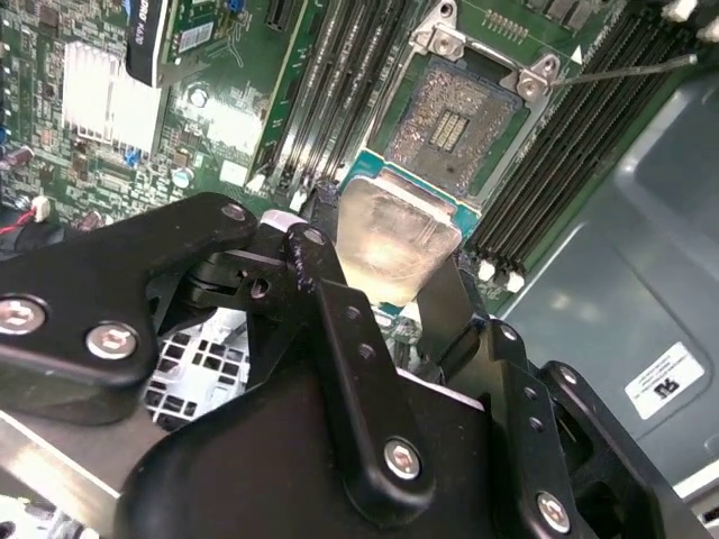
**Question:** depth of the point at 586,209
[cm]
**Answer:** Around 24.7 cm

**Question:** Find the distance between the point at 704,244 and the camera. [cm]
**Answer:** Around 17.7 cm

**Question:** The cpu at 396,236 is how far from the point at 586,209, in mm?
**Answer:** Around 156 mm

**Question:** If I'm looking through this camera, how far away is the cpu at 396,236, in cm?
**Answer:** Around 14.5 cm

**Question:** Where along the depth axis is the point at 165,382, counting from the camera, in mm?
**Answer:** Around 285 mm

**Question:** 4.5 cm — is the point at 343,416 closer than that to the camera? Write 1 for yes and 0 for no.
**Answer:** 0

